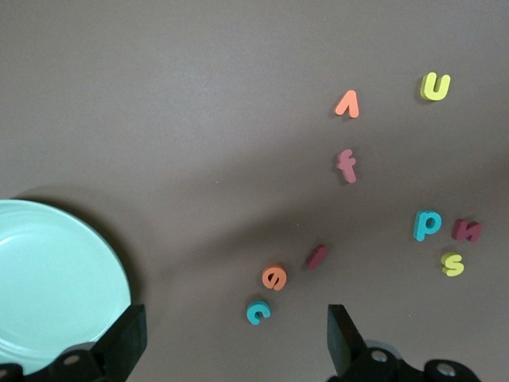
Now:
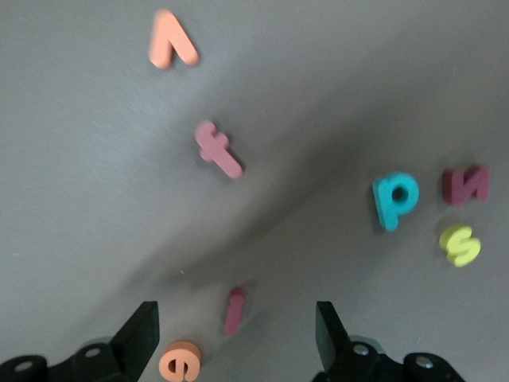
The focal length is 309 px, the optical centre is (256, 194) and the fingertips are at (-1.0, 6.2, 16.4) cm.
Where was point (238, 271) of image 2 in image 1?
[327, 235]
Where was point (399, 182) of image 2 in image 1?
[432, 216]
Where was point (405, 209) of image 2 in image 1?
[430, 232]
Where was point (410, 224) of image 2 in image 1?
[429, 242]
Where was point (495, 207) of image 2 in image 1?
[478, 249]
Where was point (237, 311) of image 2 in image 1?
[319, 258]
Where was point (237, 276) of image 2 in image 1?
[325, 237]
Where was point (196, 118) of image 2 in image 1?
[342, 145]
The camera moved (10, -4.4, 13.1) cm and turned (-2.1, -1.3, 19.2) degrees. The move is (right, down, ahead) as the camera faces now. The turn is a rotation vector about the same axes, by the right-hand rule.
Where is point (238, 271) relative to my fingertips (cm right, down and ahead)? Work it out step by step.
In image 1: (327, 235)
Lens distortion: small
With the camera's turn undone = (327, 235) rotated by (2.1, 1.3, -19.2) degrees = (342, 197)
Shift in x = 342 - 238 = 104 px
Pixels from centre = 342 - 256 = 86 px
Depth = (focal length * move right - pixels from centre * move ahead) / shift = (309 * 10 - 86 * 13.1) / 104 = (3090 - 1126.6) / 104 = 1963.4 / 104 = 18.9 cm
Right of the camera = (x - centre x) * depth / focal length = (238 - 256) * 18.9 / 309 = -1.1 cm
Down from the camera = (y - centre y) * depth / focal length = (271 - 194) * 18.9 / 309 = 4.7 cm
From the fingertips = (right, down, depth) - fingertips = (-1.1, 4.7, 18.9) - (-1.0, 6.2, 16.4) = (-0.1, -1.5, 2.5) cm
Is that point where the fingertips would close? no
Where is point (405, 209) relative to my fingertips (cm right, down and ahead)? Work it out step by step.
In image 1: (430, 232)
Lens distortion: small
With the camera's turn undone = (430, 232) rotated by (2.1, 1.3, -19.2) degrees = (440, 160)
Shift in y = 160 - 209 = -49 px
Pixels from centre = 160 - 194 = -34 px
Depth = (focal length * move down - pixels from centre * move ahead) / shift = (309 * (-4.4) - (-34) * 13.1) / (-49) = (-1359.6 - (-445.4)) / (-49) = -914.2 / (-49) = 18.7 cm
Right of the camera = (x - centre x) * depth / focal length = (405 - 256) * 18.7 / 309 = 9.0 cm
Down from the camera = (y - centre y) * depth / focal length = (209 - 194) * 18.7 / 309 = 0.9 cm
From the fingertips = (right, down, depth) - fingertips = (9.0, 0.9, 18.7) - (-1.0, 6.2, 16.4) = (10.0, -5.3, 2.3) cm
Is that point where the fingertips would close? no
